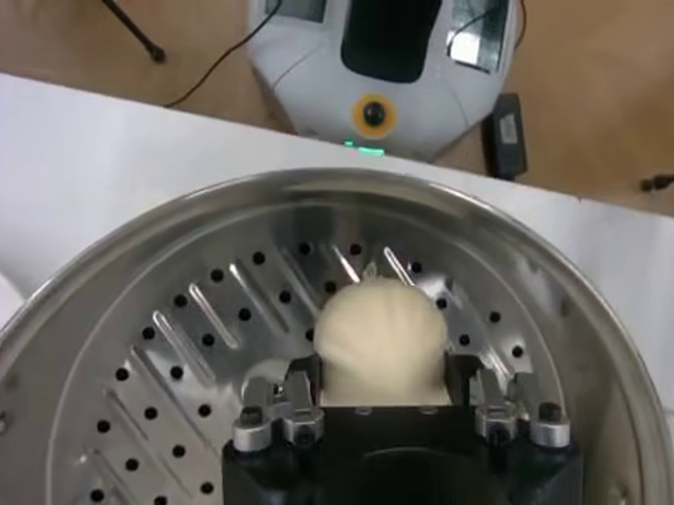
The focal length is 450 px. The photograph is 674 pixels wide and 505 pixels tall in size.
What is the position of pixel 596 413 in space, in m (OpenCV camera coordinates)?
(0.131, 0.081, 0.217)

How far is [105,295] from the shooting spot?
215 millimetres

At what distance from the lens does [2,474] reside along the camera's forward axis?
7.91 inches

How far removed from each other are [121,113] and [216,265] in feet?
0.725

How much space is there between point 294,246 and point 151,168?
20.4cm

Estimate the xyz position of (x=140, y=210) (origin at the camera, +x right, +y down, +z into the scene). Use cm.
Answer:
(-16.1, -3.4, 38.3)

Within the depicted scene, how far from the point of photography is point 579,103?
3.876 feet

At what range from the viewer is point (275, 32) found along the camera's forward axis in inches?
36.81

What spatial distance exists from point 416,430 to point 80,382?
0.176 m

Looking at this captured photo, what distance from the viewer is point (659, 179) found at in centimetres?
111.5

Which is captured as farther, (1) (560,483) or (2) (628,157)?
(2) (628,157)

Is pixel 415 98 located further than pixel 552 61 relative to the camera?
No

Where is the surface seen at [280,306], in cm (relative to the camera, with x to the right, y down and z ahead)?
(-2.9, 2.9, 24.1)

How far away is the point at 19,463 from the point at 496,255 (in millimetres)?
248

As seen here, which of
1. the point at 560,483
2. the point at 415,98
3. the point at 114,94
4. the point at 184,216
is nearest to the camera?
the point at 560,483

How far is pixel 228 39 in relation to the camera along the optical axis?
1.189 metres

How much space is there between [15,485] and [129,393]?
5.8 cm

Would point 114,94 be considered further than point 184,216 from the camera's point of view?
Yes

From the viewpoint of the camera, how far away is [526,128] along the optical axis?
1170 millimetres

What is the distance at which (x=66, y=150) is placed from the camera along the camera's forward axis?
0.378m

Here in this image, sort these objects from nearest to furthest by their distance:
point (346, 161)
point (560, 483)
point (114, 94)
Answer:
point (560, 483) → point (346, 161) → point (114, 94)

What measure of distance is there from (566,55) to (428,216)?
122.1cm

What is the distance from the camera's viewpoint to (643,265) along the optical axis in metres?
0.413
